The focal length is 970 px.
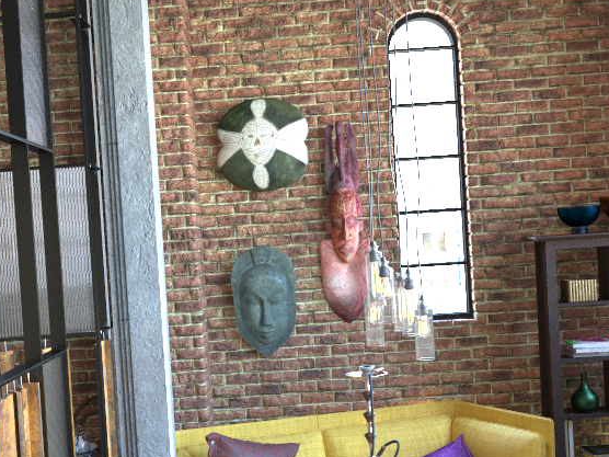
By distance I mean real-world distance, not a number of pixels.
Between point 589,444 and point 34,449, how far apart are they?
3735 millimetres

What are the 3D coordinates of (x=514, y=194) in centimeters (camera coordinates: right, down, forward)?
(118, -19, 556)

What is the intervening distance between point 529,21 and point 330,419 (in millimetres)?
2501

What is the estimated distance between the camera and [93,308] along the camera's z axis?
3.75 metres

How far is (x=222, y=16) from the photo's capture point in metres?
5.53

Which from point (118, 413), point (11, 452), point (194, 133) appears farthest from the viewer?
point (194, 133)

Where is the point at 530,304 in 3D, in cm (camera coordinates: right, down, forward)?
(128, 43, 556)

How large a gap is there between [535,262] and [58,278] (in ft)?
10.5

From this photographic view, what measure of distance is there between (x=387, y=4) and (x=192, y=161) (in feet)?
4.75

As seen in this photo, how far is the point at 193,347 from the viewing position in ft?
16.9

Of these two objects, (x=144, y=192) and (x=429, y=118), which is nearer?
(x=144, y=192)

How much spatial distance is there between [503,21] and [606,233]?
1.34 metres

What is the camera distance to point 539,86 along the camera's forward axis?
557 cm

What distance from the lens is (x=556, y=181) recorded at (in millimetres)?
5585

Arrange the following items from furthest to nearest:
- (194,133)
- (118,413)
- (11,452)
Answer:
(194,133)
(118,413)
(11,452)

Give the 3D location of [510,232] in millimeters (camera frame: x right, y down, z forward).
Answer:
(1168, 27, 5567)

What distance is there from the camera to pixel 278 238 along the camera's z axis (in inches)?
218

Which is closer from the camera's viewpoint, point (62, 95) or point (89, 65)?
point (89, 65)

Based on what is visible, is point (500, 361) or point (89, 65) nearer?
point (89, 65)

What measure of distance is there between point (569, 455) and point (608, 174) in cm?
158

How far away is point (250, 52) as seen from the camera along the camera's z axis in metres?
5.55

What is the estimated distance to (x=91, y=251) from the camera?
3733 mm

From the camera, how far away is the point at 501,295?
5.56 metres
